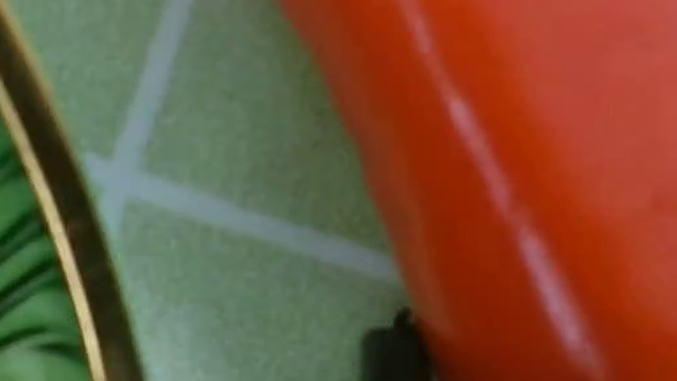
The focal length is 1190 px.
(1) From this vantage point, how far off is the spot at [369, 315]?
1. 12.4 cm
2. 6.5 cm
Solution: 1.
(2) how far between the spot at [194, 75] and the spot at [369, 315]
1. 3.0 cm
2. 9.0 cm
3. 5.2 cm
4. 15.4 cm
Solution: 1.
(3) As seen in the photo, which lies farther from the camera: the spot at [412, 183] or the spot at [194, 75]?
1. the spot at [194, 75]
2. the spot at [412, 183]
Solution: 1.
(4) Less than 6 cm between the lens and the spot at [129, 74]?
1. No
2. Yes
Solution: 1.
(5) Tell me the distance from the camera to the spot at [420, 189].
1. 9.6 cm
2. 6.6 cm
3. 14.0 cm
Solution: 1.
